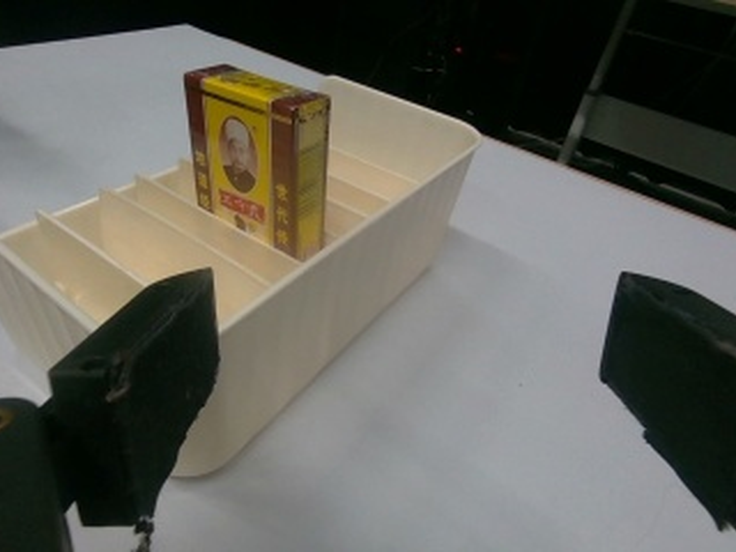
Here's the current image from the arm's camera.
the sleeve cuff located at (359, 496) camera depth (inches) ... not found
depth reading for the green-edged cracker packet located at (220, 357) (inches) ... not in frame
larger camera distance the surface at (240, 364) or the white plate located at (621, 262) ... not in this picture
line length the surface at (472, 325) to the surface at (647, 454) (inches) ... 4
